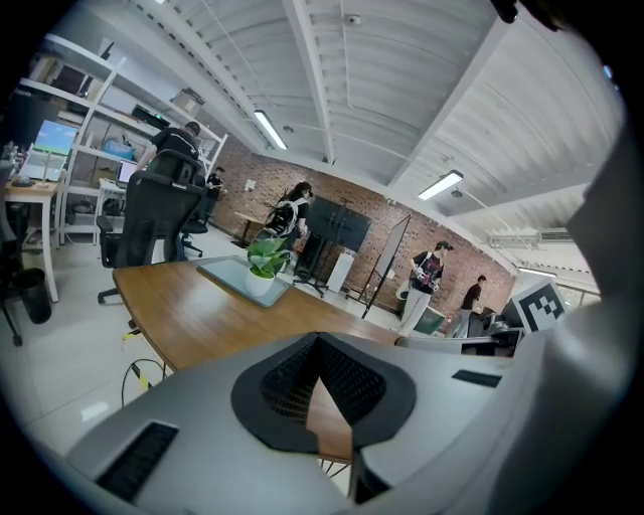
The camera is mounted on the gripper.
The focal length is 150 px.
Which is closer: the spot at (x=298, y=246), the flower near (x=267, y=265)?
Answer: Of the spot at (x=298, y=246) and the flower near (x=267, y=265), the camera is closer to the flower near (x=267, y=265).
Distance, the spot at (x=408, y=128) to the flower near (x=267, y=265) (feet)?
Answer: The direct distance between the spot at (x=408, y=128) and the flower near (x=267, y=265) works out to 8.4 feet.
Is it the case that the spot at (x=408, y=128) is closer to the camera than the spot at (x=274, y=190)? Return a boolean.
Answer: true
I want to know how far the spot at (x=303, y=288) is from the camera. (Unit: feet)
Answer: The distance between the lens and the spot at (x=303, y=288) is 8.8 feet.
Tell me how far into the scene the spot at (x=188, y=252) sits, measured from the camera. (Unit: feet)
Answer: The spot at (x=188, y=252) is at a depth of 6.2 feet.
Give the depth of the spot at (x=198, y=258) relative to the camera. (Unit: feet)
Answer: The spot at (x=198, y=258) is at a depth of 6.4 feet.
